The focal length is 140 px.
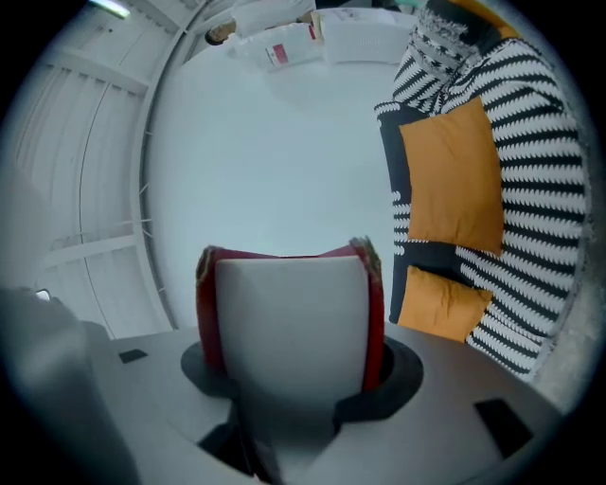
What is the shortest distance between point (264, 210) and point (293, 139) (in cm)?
39.9

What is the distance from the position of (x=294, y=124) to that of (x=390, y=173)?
21.14 inches

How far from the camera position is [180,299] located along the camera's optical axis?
95.0 cm

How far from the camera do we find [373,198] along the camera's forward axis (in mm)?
627

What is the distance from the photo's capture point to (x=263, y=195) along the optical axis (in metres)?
0.716

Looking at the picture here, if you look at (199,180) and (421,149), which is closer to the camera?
(421,149)

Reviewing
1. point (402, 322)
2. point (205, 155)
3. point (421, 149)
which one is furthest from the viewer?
point (205, 155)

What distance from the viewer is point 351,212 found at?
2.159ft

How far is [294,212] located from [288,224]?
0.235ft

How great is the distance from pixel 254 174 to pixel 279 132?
266mm

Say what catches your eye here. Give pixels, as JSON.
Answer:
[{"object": "book", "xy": [204, 304]}]

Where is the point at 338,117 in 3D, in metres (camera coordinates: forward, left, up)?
(0.573, -0.181, 0.623)

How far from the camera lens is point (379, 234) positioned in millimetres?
652

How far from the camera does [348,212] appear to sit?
2.165 feet

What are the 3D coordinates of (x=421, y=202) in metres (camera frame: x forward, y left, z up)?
(0.451, -0.463, 0.156)

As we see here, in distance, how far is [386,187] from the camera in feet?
1.979

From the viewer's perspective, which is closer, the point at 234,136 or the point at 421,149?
the point at 421,149

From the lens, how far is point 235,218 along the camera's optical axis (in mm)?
759
